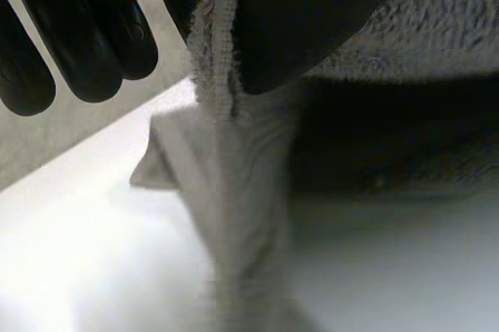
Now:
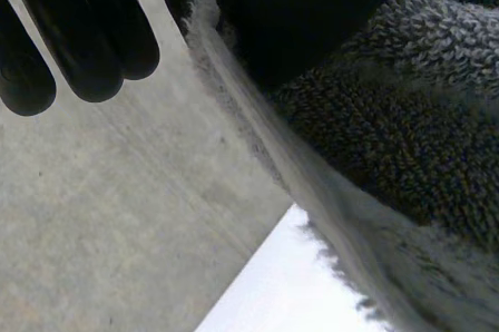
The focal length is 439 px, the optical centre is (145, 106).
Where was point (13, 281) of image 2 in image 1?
out of view
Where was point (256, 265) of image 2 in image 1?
[173, 91]
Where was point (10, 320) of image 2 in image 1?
out of view
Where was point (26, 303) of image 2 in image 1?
out of view
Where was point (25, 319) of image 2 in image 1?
out of view
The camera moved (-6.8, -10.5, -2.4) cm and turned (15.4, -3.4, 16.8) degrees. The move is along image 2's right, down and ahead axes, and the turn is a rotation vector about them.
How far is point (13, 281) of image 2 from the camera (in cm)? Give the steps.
Same point in image 1: out of view, so can't triangulate
Estimated depth ≈ 59.0 cm
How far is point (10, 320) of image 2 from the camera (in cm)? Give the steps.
Same point in image 1: out of view, so can't triangulate
Estimated depth ≈ 57.9 cm
